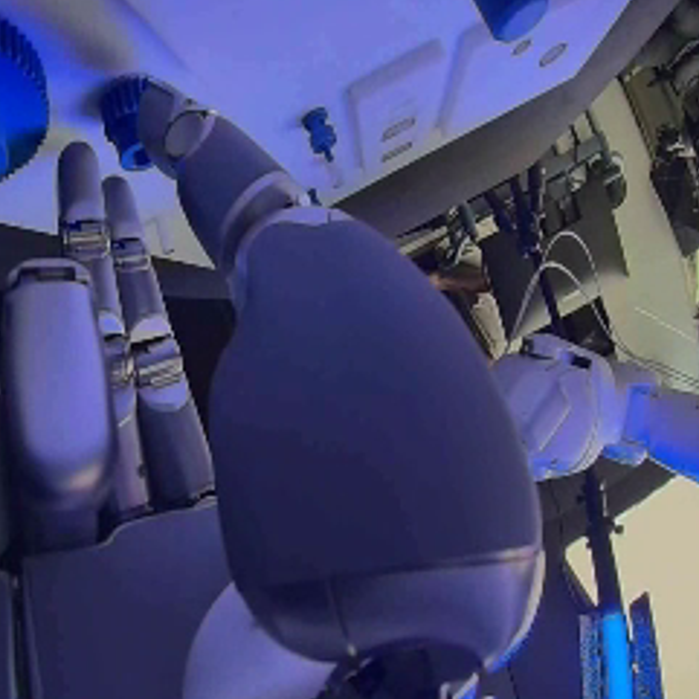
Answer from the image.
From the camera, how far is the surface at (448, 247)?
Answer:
The z-distance from the camera to the surface at (448, 247) is 1748 mm.
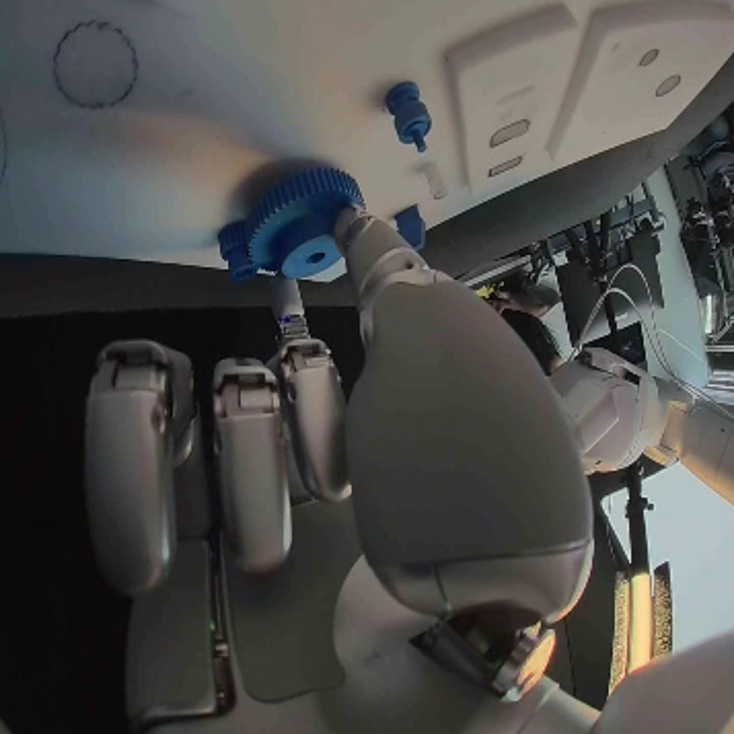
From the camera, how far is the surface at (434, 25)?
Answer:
The z-distance from the camera to the surface at (434, 25) is 58 mm.
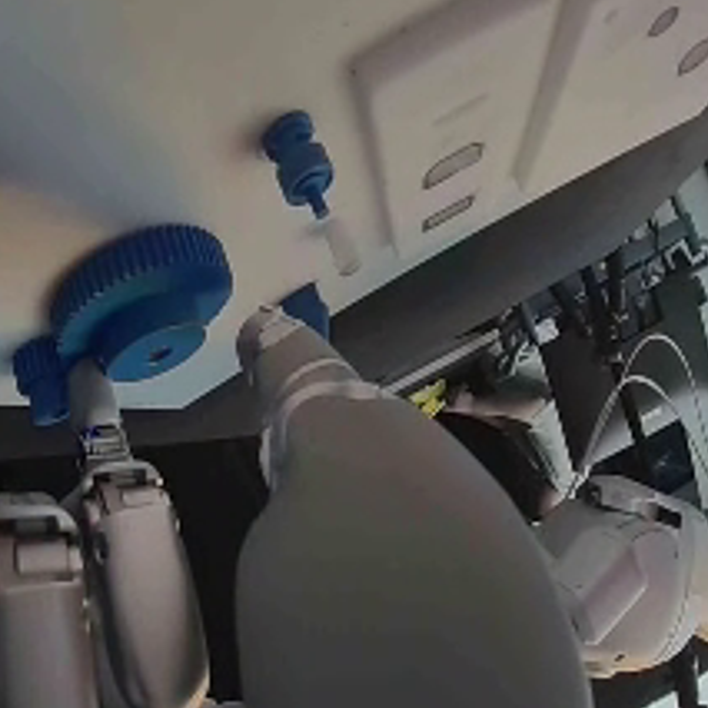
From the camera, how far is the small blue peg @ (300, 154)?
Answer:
The z-distance from the camera to the small blue peg @ (300, 154) is 107 mm.
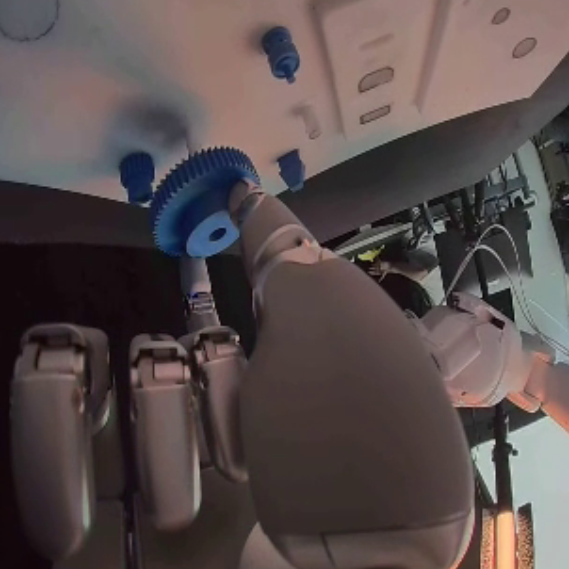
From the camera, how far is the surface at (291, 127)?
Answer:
The z-distance from the camera to the surface at (291, 127) is 171 mm.
